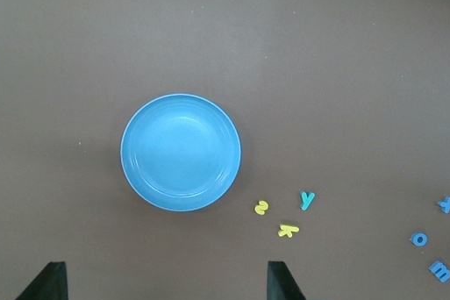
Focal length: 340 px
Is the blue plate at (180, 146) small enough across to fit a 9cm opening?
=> Nope.
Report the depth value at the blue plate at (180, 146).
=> Approximately 57.8cm.
